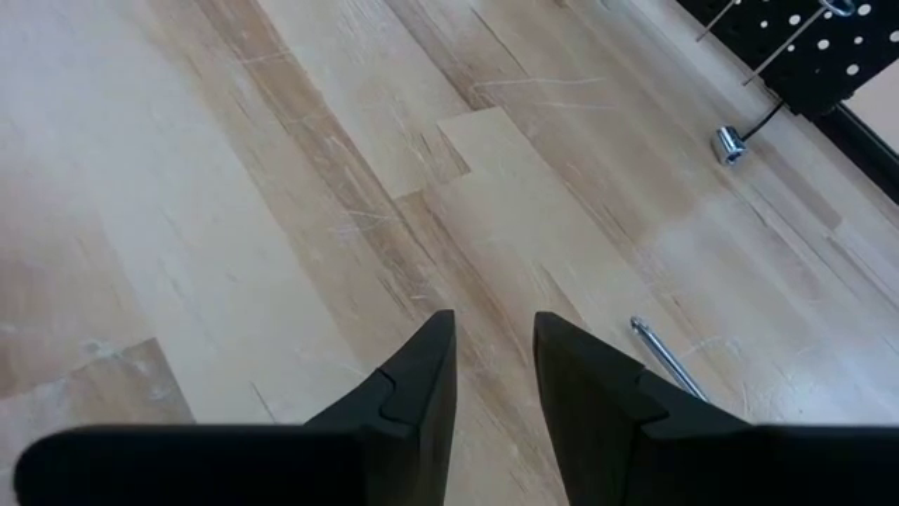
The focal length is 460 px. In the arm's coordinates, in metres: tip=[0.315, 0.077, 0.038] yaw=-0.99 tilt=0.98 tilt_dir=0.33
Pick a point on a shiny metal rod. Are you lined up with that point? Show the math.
Shiny metal rod: pixel (663, 353)
Going straight down, the gripper lands at: (436, 388)
Offset right in the picture ≈ 0.100 m
Offset up in the picture ≈ 0.024 m
Picture right, in the arm's axes = (cos(yaw), sin(yaw)) = (cos(-0.99), sin(-0.99)) = (0.549, -0.836)
Picture up, in the arm's axes = (-sin(yaw), cos(yaw)) = (0.836, 0.549)
Move = offset right * picture right + offset up * picture up = 0.100 * (0.549, -0.836) + 0.024 * (0.836, 0.549) = (0.075, -0.070) m
New position = tip + move = (0.315, 0.077) + (0.075, -0.070) = (0.390, 0.007) m
Distance to move = sqrt(0.075^2 + (-0.070)^2) = 0.103 m
Lined up (within 0.02 m)? 0.103 >= 0.02, so no
